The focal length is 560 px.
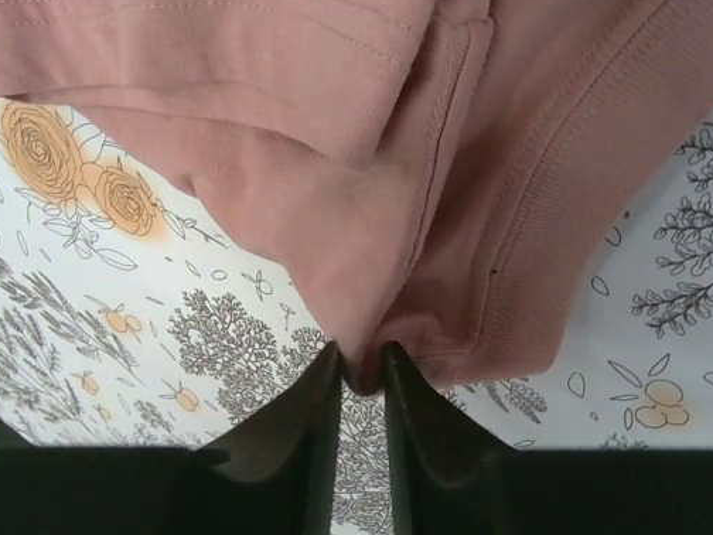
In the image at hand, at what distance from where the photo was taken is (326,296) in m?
0.14

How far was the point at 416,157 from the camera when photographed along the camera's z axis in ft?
0.40

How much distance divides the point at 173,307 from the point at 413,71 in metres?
0.15

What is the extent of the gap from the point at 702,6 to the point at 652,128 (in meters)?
0.02

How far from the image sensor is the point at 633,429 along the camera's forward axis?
6.26 inches

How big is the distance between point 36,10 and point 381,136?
0.11 metres

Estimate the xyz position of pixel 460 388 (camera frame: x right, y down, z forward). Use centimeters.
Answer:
(3.4, 4.0, 18.0)

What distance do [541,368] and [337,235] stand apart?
68mm

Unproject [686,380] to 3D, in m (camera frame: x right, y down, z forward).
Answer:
(0.088, 0.030, 0.145)

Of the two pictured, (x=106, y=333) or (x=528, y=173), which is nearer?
(x=528, y=173)

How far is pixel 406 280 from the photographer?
0.471 feet

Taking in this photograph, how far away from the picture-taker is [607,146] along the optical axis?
4.68 inches

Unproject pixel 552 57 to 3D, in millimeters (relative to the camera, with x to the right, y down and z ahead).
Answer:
(41, -44, 115)

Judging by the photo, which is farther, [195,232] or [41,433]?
[41,433]

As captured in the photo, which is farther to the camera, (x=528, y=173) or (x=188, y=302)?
(x=188, y=302)

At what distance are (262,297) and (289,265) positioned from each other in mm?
49

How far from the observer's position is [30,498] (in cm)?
3.2

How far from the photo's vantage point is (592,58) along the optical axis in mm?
113

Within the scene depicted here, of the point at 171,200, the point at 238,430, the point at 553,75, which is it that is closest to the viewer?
the point at 238,430

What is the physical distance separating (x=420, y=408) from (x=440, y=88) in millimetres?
64

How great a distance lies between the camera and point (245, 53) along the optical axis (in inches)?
5.34

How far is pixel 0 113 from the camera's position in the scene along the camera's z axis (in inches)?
8.43

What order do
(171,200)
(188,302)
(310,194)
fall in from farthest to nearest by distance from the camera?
1. (188,302)
2. (171,200)
3. (310,194)
